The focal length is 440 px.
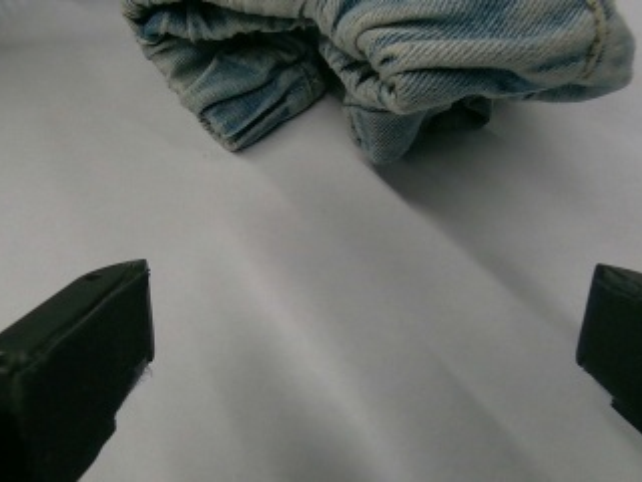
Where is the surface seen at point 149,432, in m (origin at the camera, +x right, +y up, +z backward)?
(-0.050, -0.055, -0.125)

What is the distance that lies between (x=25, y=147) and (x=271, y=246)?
14.1 centimetres

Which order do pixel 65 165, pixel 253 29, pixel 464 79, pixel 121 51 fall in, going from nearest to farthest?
pixel 464 79 → pixel 253 29 → pixel 65 165 → pixel 121 51

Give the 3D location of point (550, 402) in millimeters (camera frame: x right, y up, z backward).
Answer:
(64, -45, -121)

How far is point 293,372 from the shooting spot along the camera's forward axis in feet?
0.434

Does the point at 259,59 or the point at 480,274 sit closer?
the point at 480,274

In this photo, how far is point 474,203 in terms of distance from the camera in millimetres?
165

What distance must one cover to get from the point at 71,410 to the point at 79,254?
0.391 ft

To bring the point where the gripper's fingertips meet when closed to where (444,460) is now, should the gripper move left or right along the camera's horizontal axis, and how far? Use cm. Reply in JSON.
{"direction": "right", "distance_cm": 2.4}

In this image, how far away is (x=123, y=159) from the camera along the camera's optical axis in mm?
197

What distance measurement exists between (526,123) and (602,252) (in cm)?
6.9

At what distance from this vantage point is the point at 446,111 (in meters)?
0.196

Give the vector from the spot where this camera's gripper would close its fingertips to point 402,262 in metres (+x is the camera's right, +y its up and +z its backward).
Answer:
(0.020, -0.001, -0.040)

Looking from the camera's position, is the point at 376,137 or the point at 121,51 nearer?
the point at 376,137

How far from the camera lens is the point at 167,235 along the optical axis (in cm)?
16.8

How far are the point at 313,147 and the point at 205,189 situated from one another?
50 mm

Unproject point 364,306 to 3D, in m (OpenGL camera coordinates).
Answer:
(0.014, -0.021, -0.143)

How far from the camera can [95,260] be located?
0.165m

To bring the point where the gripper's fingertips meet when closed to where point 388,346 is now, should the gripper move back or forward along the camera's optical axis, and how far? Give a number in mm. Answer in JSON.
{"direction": "forward", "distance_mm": 22}

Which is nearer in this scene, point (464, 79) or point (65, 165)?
point (464, 79)

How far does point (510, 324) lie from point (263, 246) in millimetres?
87

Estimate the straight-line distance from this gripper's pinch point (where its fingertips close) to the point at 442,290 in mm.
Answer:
46

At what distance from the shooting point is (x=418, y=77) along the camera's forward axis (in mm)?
95

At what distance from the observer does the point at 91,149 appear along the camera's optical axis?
20.3cm

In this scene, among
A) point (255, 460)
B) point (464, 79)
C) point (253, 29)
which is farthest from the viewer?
point (253, 29)

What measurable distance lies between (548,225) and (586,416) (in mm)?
66

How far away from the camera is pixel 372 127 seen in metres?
0.145
